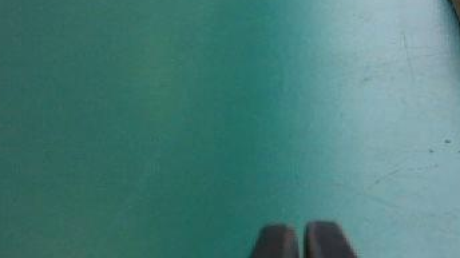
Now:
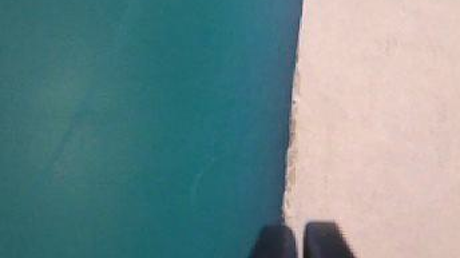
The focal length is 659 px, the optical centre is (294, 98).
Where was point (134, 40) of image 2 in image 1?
[163, 173]
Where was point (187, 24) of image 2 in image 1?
[213, 160]
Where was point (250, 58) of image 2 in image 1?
[270, 187]
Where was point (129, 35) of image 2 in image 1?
[159, 169]
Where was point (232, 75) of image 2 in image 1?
[252, 201]
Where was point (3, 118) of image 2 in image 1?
[37, 239]
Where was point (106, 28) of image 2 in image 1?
[139, 164]
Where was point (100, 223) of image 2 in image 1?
out of view
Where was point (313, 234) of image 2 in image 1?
on the gripper
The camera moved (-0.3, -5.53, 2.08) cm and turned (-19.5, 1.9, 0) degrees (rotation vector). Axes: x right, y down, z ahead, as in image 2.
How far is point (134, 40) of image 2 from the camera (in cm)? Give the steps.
In image 1: (163, 173)
Lens distortion: small
With the camera's turn undone = (163, 173) rotated by (19.5, -1.9, 0) degrees = (137, -55)
Shift in y = -55 - 40 = -95 px
Pixels from centre = -55 - 98 = -153 px
Depth = (focal length * move down - pixels from centre * move ahead) / shift = (659 * (-5.53) - (-153) * 2.08) / (-95) = (-3644.27 - (-318.24)) / (-95) = -3326.03 / (-95) = 35.0 cm
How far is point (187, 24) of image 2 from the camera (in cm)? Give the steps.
In image 1: (213, 160)
Lens distortion: small
With the camera's turn undone = (213, 160) rotated by (19.5, -1.9, 0) degrees = (188, -68)
Shift in y = -68 - 24 = -92 px
Pixels from centre = -68 - 98 = -166 px
Depth = (focal length * move down - pixels from centre * move ahead) / shift = (659 * (-5.53) - (-166) * 2.08) / (-92) = (-3644.27 - (-345.28)) / (-92) = -3298.99 / (-92) = 35.9 cm
